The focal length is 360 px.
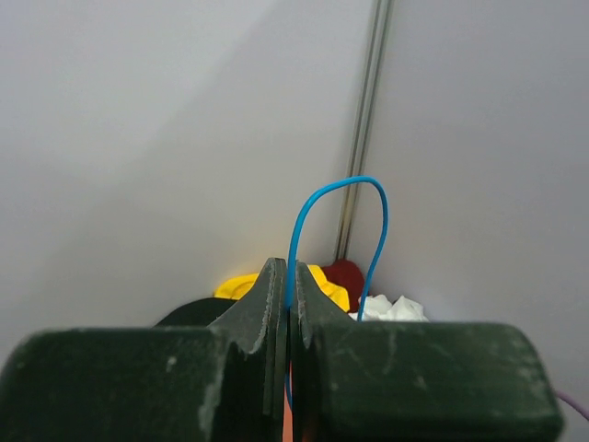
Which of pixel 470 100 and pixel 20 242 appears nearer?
pixel 20 242

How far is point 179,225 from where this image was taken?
2.364 feet

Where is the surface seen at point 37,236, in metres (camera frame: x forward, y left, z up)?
(0.575, 0.415, -0.021)

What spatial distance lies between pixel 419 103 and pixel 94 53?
22.98 inches

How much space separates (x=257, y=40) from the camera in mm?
636

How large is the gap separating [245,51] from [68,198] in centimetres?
38.6

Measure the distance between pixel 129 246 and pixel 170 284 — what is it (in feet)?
0.453

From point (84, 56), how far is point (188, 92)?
0.158m

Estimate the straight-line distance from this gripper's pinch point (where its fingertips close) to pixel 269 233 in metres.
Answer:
0.728

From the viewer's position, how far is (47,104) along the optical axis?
503 mm

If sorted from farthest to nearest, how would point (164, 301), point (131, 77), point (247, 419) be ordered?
point (164, 301) → point (131, 77) → point (247, 419)

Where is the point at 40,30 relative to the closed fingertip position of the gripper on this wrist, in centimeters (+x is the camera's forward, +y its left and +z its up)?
(31.5, 32.7, 26.8)

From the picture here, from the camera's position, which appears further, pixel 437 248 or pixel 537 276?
pixel 437 248

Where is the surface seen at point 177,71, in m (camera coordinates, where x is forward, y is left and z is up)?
(0.584, 0.192, 0.246)

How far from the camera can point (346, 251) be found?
1.051 m

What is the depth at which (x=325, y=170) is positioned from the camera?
88.6 centimetres

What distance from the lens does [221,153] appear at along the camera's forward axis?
0.699 m

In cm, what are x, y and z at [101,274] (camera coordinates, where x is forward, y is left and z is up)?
(67.2, 36.3, -9.7)

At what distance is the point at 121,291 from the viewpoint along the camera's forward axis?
0.713 metres

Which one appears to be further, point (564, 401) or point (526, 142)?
point (564, 401)

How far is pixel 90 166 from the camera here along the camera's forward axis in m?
0.574

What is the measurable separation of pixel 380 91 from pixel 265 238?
429mm

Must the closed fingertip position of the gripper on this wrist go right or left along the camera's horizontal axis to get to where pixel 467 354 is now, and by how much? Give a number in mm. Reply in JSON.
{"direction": "right", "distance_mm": 19}

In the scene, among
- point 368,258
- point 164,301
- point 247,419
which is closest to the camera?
point 247,419

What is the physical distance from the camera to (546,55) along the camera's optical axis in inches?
21.11

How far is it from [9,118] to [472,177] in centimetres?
75.1

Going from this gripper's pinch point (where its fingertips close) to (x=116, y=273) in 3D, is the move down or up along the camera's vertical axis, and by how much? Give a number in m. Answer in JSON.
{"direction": "down", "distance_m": 0.078}
